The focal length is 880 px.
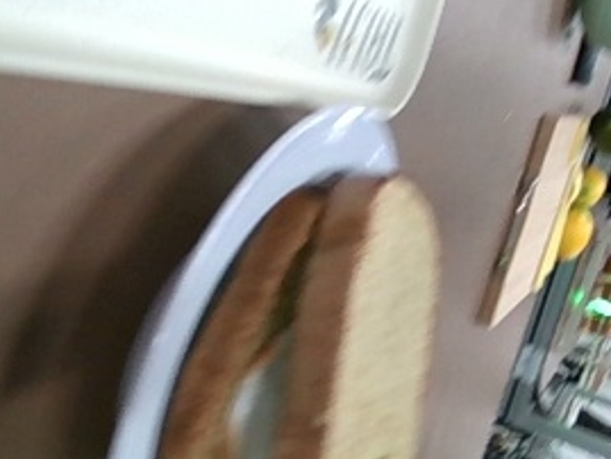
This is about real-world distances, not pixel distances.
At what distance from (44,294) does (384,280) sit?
0.133 meters

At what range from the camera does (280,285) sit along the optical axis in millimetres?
315

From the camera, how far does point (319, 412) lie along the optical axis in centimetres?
29.3

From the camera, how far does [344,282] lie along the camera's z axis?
30.3cm

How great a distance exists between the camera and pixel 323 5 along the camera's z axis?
1.150 feet

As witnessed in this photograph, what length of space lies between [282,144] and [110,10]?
6.8 cm

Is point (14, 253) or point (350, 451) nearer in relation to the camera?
point (14, 253)

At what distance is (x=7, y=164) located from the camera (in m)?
0.218

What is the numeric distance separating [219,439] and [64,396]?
0.065 meters

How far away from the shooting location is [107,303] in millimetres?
276

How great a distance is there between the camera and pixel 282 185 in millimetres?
293

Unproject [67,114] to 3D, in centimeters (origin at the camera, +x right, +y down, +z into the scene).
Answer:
(-6.2, -3.0, 23.2)

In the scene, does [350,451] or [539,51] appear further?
[539,51]

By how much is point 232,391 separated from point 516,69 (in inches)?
19.54

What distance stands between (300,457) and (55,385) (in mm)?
84

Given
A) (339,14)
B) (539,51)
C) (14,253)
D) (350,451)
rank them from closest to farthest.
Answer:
(14,253) → (350,451) → (339,14) → (539,51)

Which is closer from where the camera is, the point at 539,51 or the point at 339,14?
the point at 339,14

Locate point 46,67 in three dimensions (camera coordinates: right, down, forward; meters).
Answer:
(-0.061, -0.038, 0.208)

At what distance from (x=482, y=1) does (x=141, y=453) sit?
40.4 cm

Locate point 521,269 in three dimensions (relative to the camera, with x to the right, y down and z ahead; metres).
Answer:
(0.250, 0.047, 1.019)

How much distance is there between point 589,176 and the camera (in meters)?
1.219

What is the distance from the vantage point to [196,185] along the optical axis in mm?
306

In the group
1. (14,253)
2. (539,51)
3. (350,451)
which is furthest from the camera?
(539,51)
